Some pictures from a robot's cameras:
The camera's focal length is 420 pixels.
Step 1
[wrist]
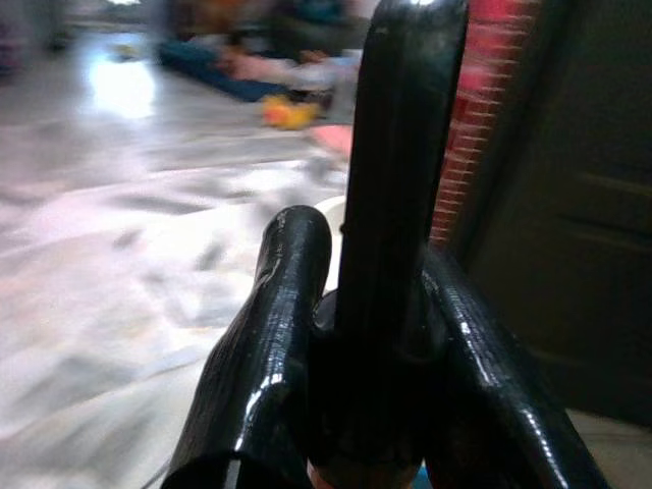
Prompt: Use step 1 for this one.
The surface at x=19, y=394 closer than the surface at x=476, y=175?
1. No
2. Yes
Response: 1.

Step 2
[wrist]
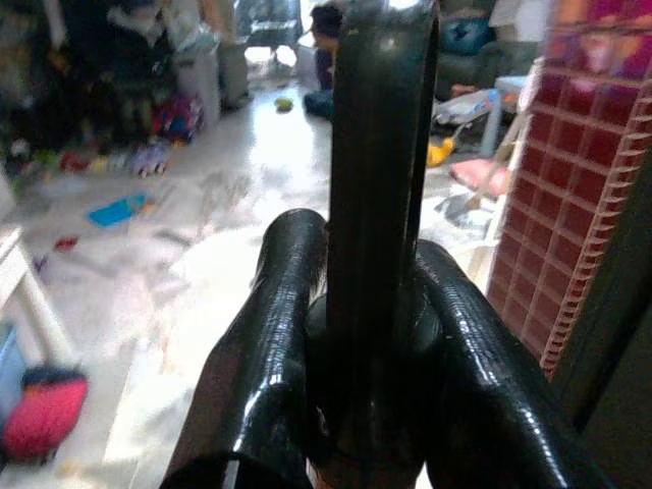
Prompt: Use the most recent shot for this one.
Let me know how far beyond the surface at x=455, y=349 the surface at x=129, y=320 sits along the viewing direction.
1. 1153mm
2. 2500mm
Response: 1.

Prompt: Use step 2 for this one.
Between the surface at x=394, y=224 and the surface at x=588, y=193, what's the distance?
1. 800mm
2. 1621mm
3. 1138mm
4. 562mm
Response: 4.

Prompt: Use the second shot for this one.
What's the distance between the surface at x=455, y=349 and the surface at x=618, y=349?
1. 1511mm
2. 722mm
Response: 2.

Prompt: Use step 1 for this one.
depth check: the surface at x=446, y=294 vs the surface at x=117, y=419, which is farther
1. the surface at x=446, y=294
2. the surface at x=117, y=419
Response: 2.

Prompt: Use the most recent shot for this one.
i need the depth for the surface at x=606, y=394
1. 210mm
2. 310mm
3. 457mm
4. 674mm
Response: 4.

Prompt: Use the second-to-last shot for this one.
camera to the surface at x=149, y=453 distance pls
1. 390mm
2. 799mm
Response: 2.

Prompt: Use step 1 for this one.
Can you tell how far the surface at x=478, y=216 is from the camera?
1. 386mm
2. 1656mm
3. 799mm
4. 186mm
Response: 3.

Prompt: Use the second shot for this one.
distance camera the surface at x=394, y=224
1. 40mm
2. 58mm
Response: 2.

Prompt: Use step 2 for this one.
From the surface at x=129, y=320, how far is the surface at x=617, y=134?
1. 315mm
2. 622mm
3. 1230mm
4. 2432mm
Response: 3.

